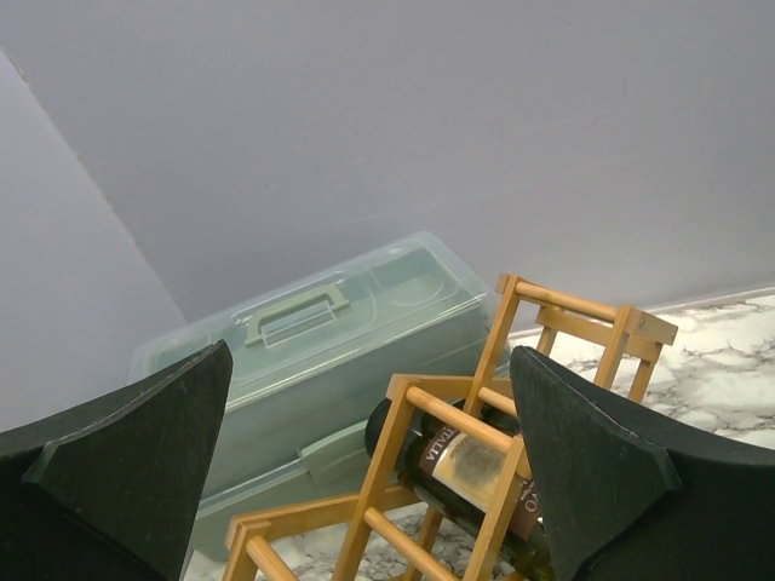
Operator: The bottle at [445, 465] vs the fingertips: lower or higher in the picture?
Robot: In the picture, the bottle at [445, 465] appears lower than the fingertips.
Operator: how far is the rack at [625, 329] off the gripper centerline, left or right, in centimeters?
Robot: My estimate is 18.7 cm to the right.
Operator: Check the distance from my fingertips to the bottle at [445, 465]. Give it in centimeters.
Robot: That's about 24.9 cm.
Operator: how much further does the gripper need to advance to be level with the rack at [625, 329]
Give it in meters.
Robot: 0.133 m in the pointing direction.
